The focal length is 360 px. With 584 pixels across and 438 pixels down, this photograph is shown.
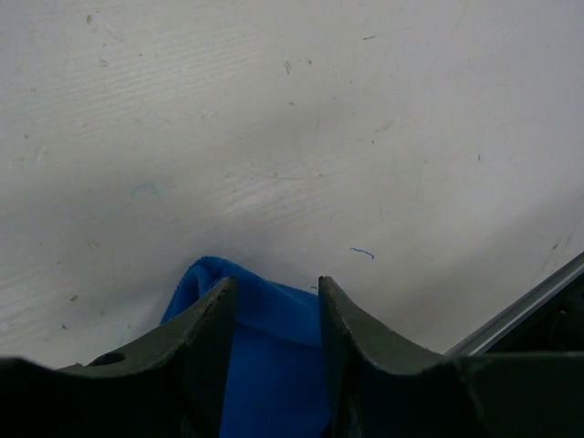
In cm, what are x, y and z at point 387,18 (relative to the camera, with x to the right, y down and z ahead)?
(5.9, -13.4, 23.2)

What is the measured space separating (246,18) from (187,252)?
13.3 cm

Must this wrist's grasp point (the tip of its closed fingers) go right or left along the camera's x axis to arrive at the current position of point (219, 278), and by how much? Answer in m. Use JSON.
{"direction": "left", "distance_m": 0.034}

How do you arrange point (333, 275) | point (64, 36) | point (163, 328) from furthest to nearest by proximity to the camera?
point (333, 275) → point (64, 36) → point (163, 328)

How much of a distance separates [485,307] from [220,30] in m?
0.33

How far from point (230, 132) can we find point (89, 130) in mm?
69

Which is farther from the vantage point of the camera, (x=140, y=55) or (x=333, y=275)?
(x=333, y=275)

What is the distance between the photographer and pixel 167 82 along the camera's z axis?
18.0 centimetres

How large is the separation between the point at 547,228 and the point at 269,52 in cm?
33.9

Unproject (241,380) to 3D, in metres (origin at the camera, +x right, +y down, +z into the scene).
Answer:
(-0.034, 0.097, 0.216)

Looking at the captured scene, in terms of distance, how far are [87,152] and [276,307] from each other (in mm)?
128

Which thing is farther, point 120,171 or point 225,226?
point 225,226

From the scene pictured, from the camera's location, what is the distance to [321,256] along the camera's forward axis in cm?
24.4

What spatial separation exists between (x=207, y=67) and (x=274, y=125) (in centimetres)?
4.8

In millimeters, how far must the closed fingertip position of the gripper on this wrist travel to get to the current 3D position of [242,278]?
52

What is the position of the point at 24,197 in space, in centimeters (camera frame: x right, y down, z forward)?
(-12.6, -1.1, 16.2)

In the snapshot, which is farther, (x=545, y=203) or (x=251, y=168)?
(x=545, y=203)

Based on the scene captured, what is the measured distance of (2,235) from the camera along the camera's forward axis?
0.529ft

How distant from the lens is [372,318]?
95 millimetres

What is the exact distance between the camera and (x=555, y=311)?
382 mm

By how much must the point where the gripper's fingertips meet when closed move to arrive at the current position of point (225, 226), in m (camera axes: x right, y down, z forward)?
(-0.034, -0.022, 0.061)

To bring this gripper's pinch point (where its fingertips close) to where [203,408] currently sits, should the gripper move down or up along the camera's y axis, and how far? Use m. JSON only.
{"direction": "down", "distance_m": 0.020}

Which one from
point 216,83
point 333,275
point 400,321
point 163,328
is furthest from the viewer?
point 400,321

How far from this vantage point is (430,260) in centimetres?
29.5

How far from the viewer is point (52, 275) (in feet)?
0.57

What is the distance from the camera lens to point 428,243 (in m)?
0.29

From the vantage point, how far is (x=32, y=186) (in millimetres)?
163
